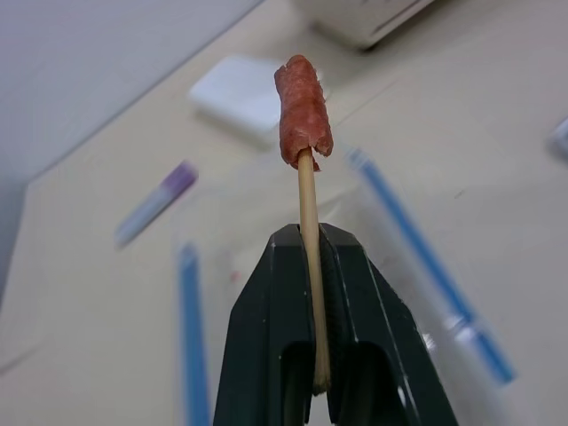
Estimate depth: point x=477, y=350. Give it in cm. Approximately 17.5 cm.
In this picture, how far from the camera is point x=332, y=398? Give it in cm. Roughly 6.7 cm from the viewpoint.
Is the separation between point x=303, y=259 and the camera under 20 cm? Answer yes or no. yes
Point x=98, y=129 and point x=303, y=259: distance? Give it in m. I get 0.665 m.
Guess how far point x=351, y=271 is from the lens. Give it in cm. It's roughly 7.0 cm from the lens.
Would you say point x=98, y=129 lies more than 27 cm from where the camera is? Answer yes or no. yes
